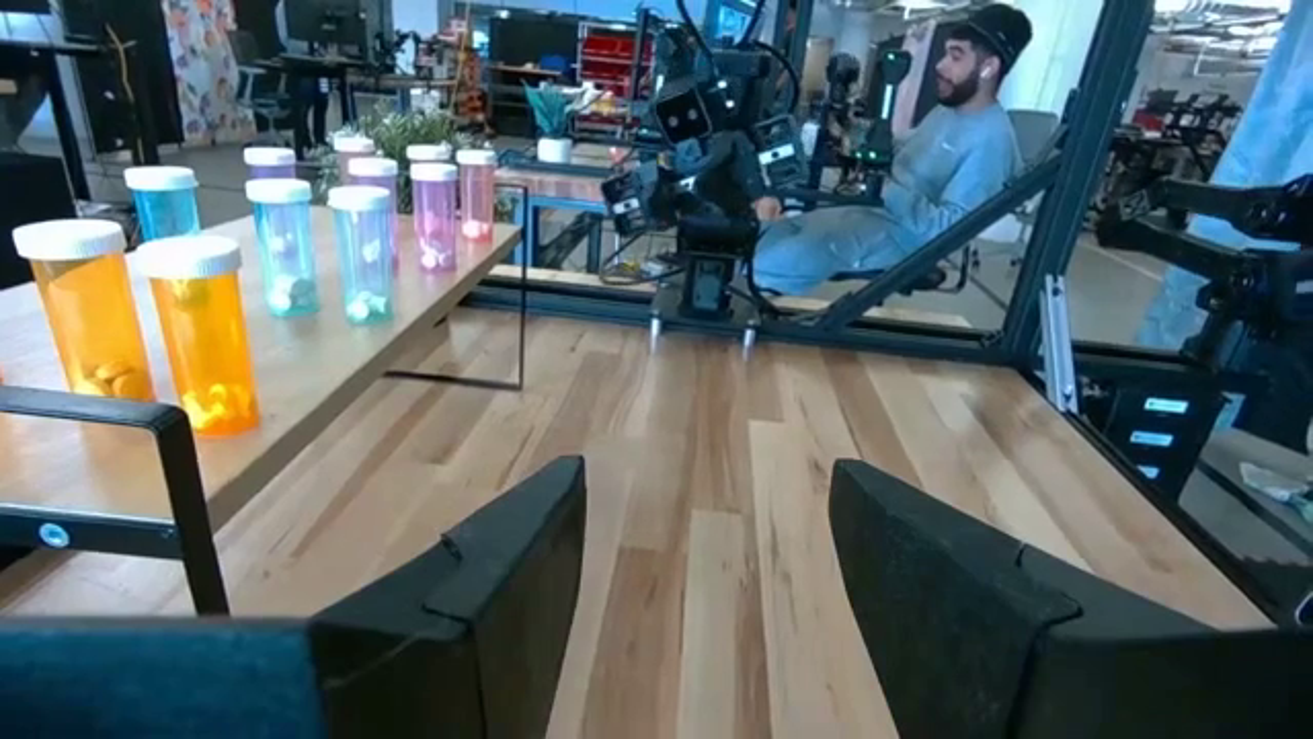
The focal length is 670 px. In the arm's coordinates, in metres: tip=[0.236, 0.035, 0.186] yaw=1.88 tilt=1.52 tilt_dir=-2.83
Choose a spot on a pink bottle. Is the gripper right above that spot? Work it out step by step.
Pink bottle: at (431, 175)
Going straight down, the gripper lands: below the picture
Error right in the picture ~ -0.148 m
Error up in the picture ~ 0.313 m
Picture right, in the arm's axes = (cos(yaw), sin(yaw)) = (cos(1.88), sin(1.88)) = (-0.304, 0.953)
Picture up, in the arm's axes = (-sin(yaw), cos(yaw)) = (-0.953, -0.304)
Move = error right * picture right + error up * picture up = -0.148 * (-0.304, 0.953) + 0.313 * (-0.953, -0.304) = (-0.253, -0.236) m
Target = tip + move = (0.236, 0.035) + (-0.253, -0.236) = (-0.017, -0.201) m
Length of the move = sqrt((-0.253)**2 + (-0.236)**2) = 0.346 m
Lined up (within 0.02 m)? 0.346 >= 0.02, so no
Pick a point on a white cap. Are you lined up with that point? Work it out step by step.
White cap: at (70, 239)
Going straight down, the gripper lands: below the picture
Error right in the picture ~ -0.195 m
Error up in the picture ~ 0.110 m
Picture right, in the arm's axes = (cos(yaw), sin(yaw)) = (cos(1.88), sin(1.88)) = (-0.304, 0.953)
Picture up, in the arm's axes = (-sin(yaw), cos(yaw)) = (-0.953, -0.304)
Move = error right * picture right + error up * picture up = -0.195 * (-0.304, 0.953) + 0.110 * (-0.953, -0.304) = (-0.046, -0.219) m
Target = tip + move = (0.236, 0.035) + (-0.046, -0.219) = (0.190, -0.184) m
Length of the move = sqrt((-0.046)**2 + (-0.219)**2) = 0.224 m
Lined up (within 0.02 m)? 0.224 >= 0.02, so no
